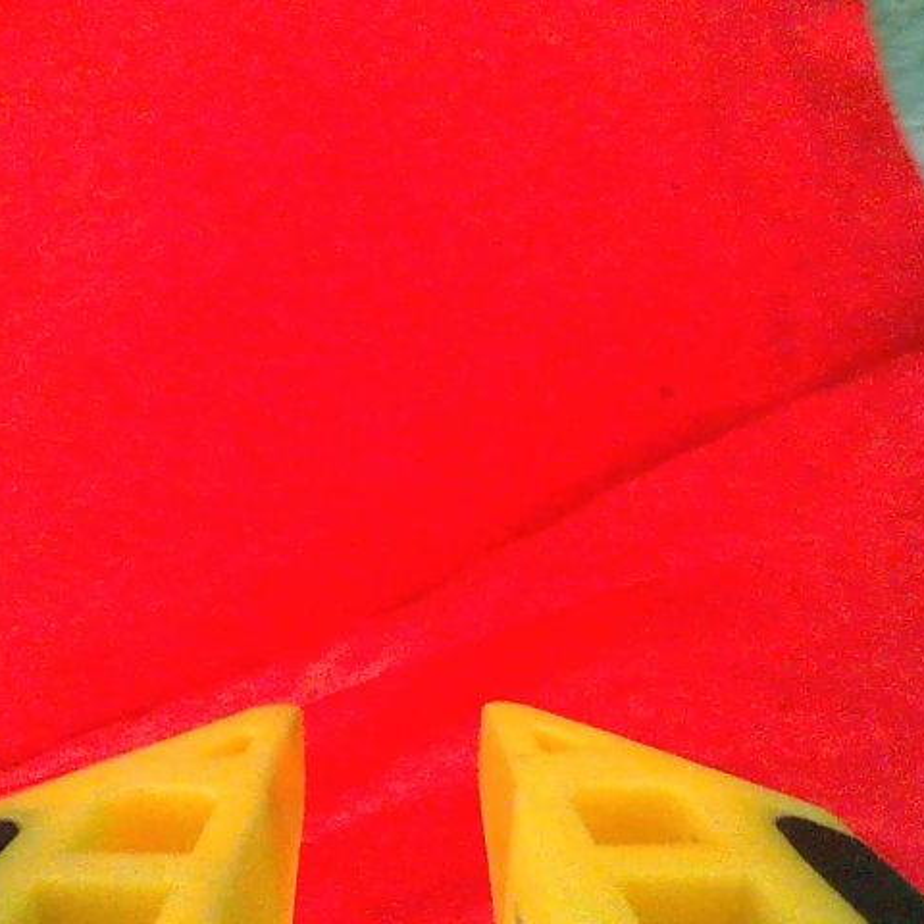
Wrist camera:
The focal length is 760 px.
1. Which side of the fingers is the red cloth at <199, 322> on, and how far over? [millimetres] Use signs: + is right.
-53
2. From the hand camera, give the red cloth at <199, 322>'s vertical offset from the gripper centerline. [millimetres] Count down as positive.
-14
3. What's the depth to the red cloth at <199, 322>? [millimetres]
208
